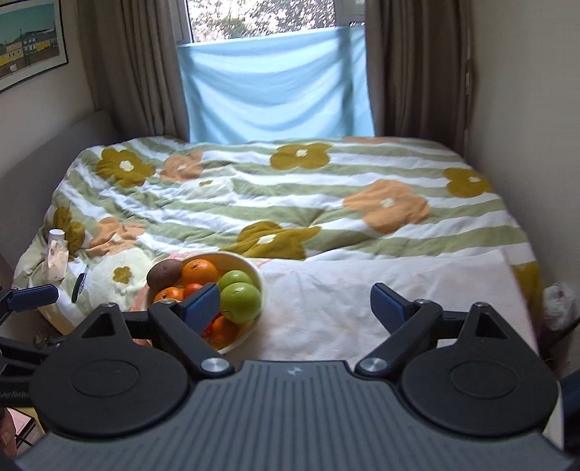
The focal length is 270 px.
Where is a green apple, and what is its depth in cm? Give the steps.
Position in the image: (240, 304)
Endpoints: (240, 282), (240, 324)
Size in the image = 324 − 282 = 42 px
Real size ≈ 5.4 cm
Depth = focal length × real size ÷ size in the image = 270 × 5.4 ÷ 42 = 34.7 cm
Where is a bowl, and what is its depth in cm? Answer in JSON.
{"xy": [224, 260], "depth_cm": 44.1}
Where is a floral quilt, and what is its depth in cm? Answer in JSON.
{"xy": [136, 203], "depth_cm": 102.3}
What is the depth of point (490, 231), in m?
0.646
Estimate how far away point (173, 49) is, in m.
1.203
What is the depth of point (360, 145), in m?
1.180
